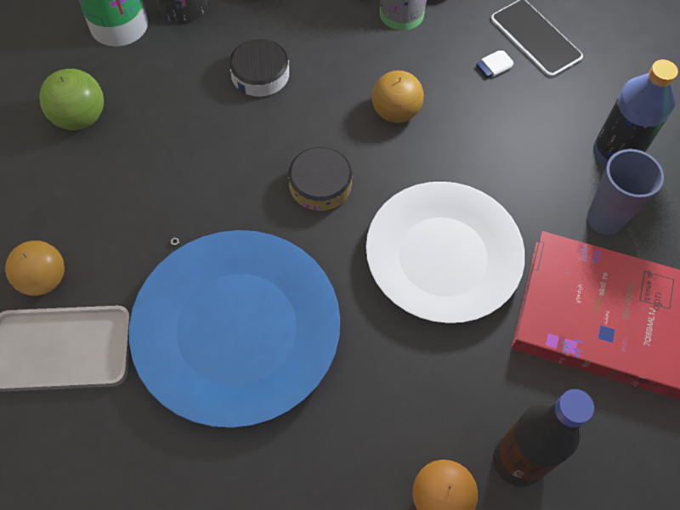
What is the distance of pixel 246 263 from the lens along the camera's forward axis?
3.215ft

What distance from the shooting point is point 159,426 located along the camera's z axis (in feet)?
2.927

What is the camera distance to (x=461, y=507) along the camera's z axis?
79.9 cm

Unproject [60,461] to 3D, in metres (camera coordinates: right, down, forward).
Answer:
(-0.320, 0.237, 0.872)

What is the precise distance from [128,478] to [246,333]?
214mm

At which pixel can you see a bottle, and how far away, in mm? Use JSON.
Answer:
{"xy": [637, 112], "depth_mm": 954}

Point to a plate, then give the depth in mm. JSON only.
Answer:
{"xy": [445, 252], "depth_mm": 995}

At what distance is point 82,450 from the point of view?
878 mm

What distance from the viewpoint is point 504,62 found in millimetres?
1129

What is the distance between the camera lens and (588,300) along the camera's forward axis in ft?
3.073

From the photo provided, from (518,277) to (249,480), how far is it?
41.0 cm

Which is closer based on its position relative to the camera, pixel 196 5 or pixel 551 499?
pixel 551 499

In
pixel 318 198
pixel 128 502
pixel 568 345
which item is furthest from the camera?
pixel 318 198

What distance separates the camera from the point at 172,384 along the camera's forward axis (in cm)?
90.1

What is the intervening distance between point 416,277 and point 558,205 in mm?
227

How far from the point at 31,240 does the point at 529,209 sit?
664 mm

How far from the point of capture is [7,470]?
867 millimetres

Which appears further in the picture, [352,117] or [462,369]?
[352,117]

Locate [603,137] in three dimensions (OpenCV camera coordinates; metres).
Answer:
(0.359, -0.160, 1.035)
